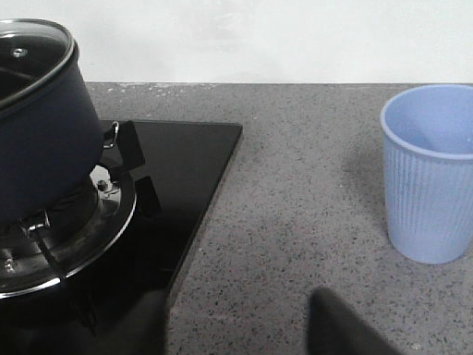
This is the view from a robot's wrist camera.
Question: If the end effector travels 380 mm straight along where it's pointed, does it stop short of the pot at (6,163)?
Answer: No

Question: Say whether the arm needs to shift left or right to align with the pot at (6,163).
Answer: Left for the pot at (6,163).

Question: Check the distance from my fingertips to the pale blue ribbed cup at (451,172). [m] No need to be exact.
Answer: approx 0.19 m

